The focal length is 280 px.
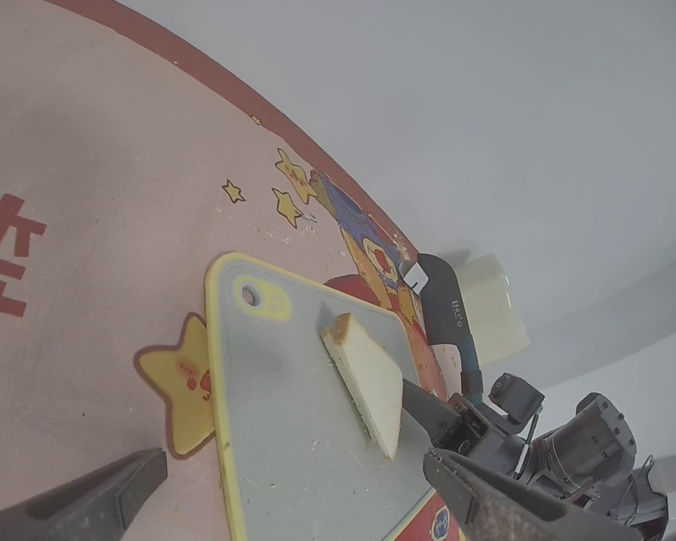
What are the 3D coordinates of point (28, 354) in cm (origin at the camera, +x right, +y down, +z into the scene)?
(-9.8, 2.3, 5.2)

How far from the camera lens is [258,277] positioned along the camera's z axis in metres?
0.162

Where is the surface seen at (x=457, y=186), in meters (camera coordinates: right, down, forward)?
(0.235, -0.167, 0.536)

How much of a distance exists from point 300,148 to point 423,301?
29.3cm

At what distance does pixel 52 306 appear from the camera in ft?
0.214

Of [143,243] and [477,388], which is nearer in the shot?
[143,243]

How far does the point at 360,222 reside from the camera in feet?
1.301

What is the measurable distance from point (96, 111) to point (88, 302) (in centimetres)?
12.5

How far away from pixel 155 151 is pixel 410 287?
0.392 m

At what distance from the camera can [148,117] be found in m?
0.151

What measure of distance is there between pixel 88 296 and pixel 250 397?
8.4 centimetres

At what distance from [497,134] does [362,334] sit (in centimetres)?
47.0

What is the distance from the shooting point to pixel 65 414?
0.175ft

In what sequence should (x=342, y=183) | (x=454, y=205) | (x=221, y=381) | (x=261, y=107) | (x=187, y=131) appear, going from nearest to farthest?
1. (x=221, y=381)
2. (x=187, y=131)
3. (x=261, y=107)
4. (x=342, y=183)
5. (x=454, y=205)

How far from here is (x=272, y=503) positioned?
0.095 m

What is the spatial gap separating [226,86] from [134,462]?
353 mm

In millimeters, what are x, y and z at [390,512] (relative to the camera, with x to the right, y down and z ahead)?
(47, 174, 159)

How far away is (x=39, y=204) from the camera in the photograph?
7.4 centimetres

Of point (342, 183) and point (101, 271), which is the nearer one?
point (101, 271)

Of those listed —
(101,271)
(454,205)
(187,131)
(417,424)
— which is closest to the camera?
(101,271)

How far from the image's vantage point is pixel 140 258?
10.5 centimetres

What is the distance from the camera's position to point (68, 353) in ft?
0.209

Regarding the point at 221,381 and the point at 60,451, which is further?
the point at 221,381
